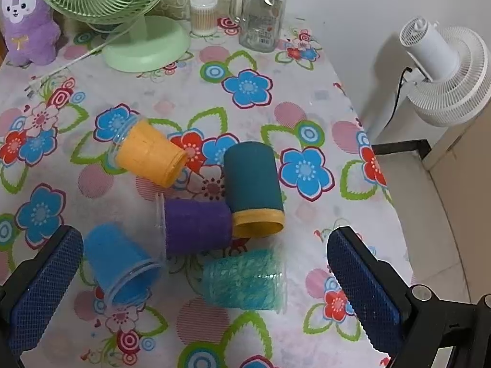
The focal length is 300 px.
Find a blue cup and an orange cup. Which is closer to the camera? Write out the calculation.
Blue cup: pixel (124, 270), depth: about 25.8 cm
Orange cup: pixel (140, 148), depth: about 34.9 cm
Compare the depths: 25.8 < 34.9
Closer: blue cup
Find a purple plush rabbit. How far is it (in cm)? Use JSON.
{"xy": [31, 31], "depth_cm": 48.4}
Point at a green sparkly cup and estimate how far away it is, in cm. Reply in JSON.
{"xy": [250, 281], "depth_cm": 25.6}
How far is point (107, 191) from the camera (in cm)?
38.2
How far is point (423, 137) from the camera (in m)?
1.196
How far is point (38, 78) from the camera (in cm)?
51.9
